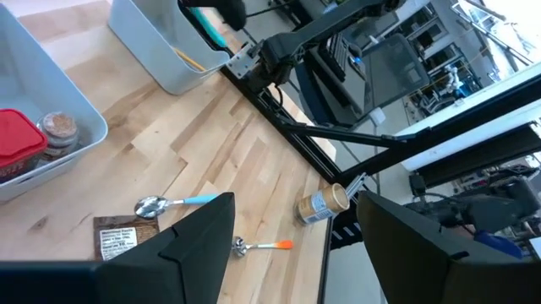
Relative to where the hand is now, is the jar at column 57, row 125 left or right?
left

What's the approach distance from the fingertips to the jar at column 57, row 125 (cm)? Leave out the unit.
18.5

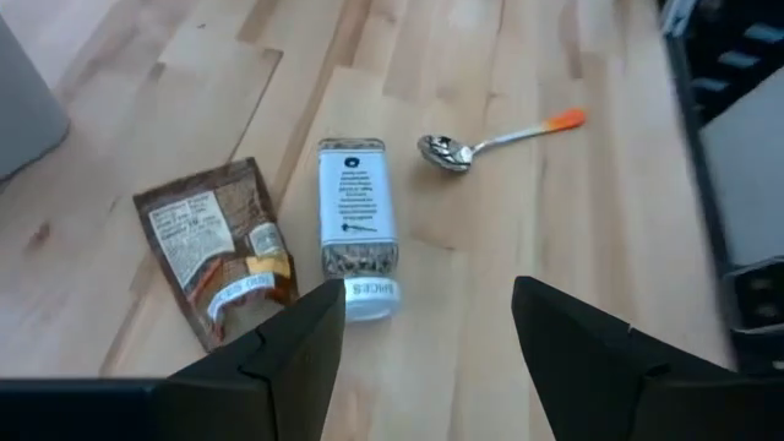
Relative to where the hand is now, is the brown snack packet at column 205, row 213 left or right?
left

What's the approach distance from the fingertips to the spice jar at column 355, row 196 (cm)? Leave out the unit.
12.4

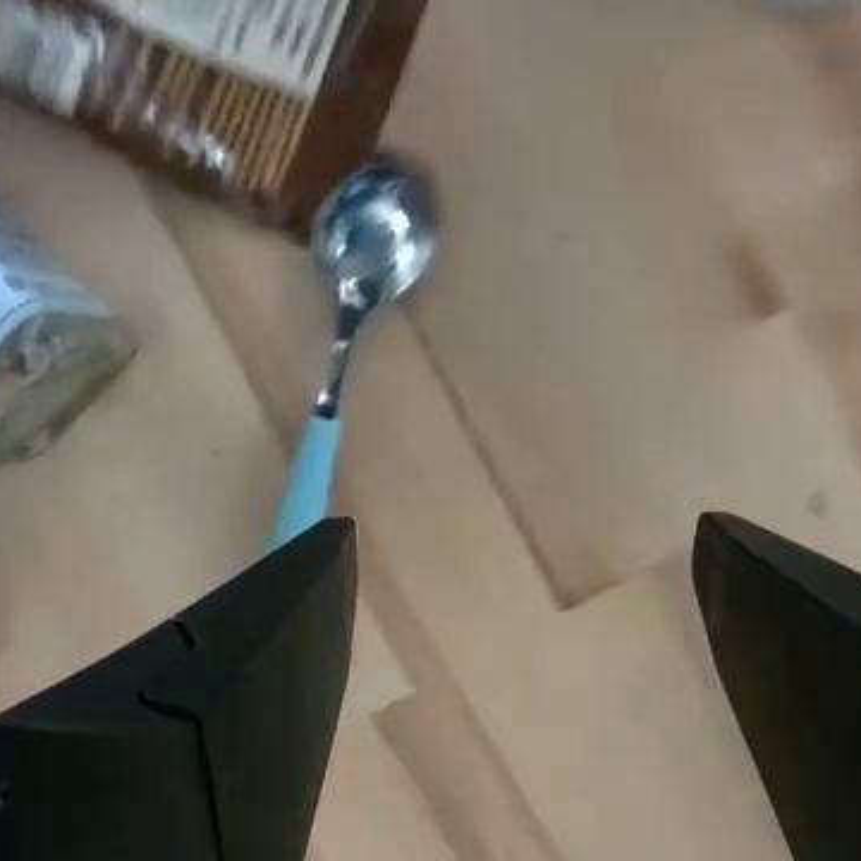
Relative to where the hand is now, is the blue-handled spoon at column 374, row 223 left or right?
left

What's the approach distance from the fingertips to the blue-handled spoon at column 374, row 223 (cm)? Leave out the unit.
10.1

